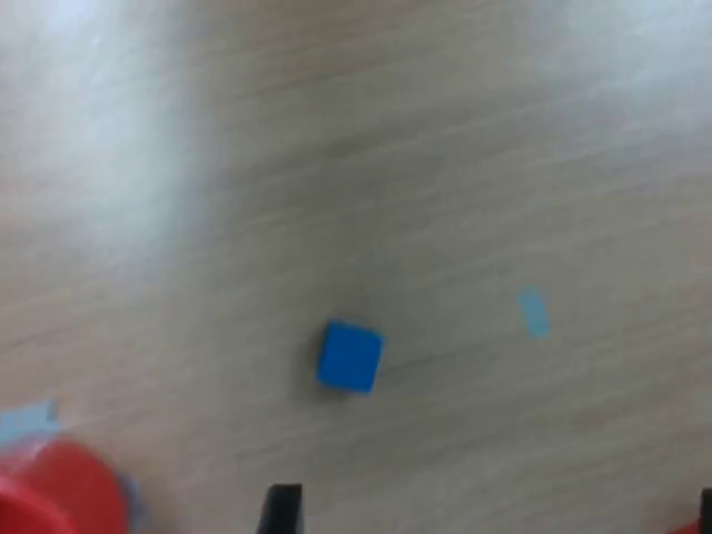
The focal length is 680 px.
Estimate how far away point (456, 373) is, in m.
0.34
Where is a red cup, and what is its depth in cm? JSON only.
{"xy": [58, 490], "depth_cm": 27.0}
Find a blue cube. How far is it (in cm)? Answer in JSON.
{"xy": [352, 347], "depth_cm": 31.0}
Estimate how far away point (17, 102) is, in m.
0.32
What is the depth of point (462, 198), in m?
0.34
